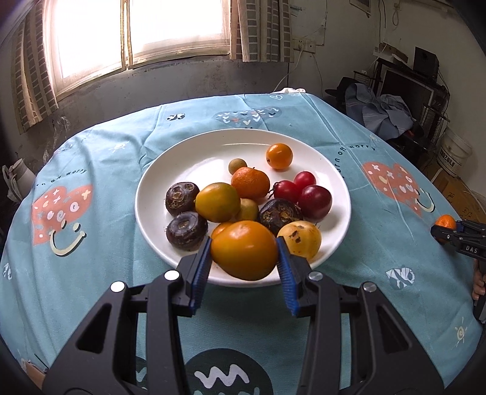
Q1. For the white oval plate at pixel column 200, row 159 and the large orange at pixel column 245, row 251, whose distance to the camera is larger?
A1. white oval plate

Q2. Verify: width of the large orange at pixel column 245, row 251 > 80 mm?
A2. No

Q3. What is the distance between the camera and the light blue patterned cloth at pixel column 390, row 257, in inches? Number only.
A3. 6.2

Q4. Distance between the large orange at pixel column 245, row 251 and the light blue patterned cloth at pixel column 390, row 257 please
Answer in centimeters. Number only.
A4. 18.8

